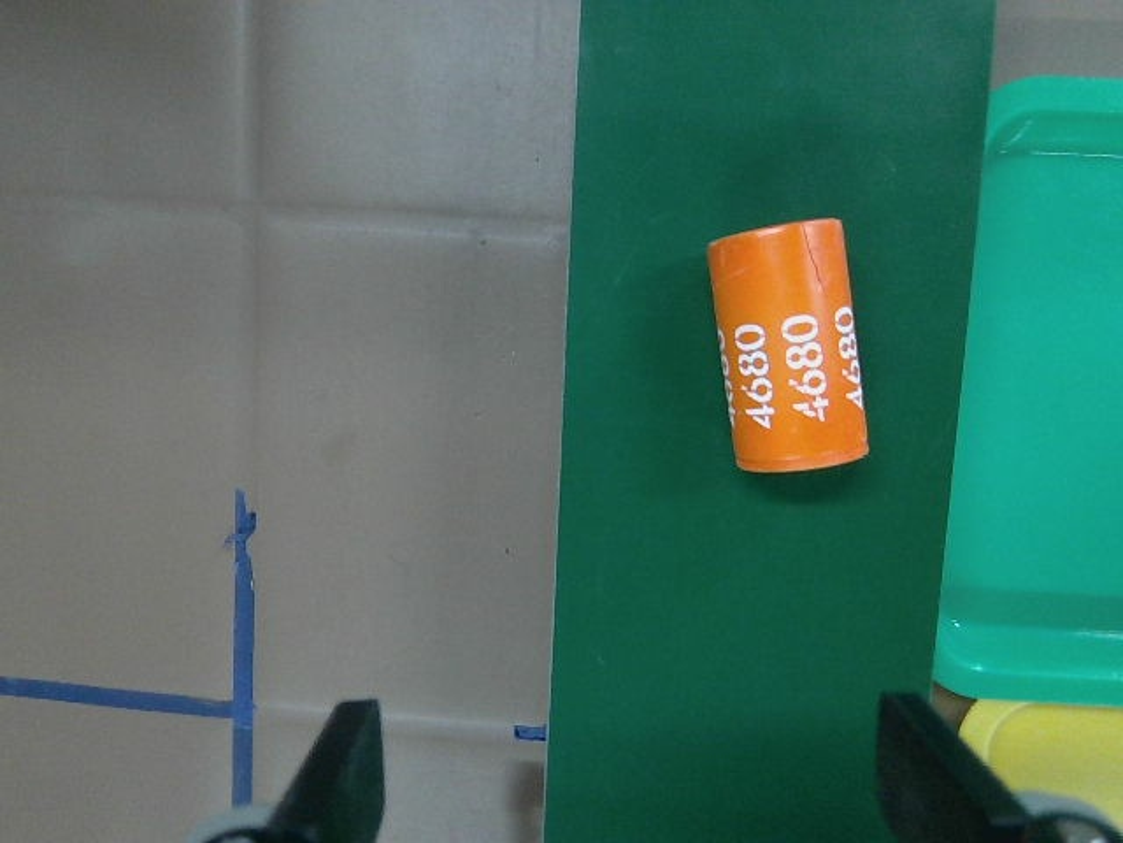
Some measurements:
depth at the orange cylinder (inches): 11
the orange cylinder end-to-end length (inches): 3
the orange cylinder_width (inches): 2
